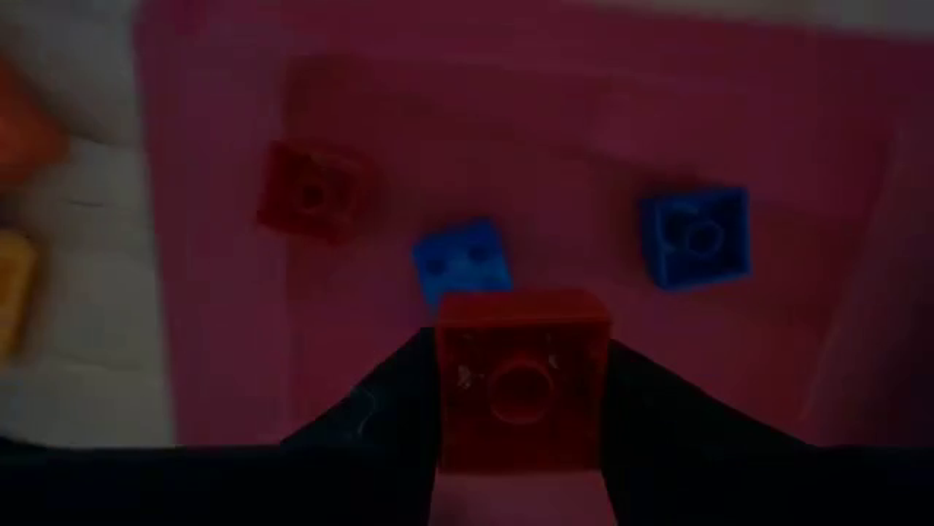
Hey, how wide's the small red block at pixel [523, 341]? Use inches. About 1.2 inches across.
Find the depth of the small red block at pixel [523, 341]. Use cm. The camera is 8.3 centimeters from the small red block at pixel [523, 341].
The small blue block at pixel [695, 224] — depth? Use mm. It's roughly 171 millimeters from the lens.
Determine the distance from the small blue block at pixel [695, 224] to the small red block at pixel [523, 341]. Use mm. About 117 millimeters.
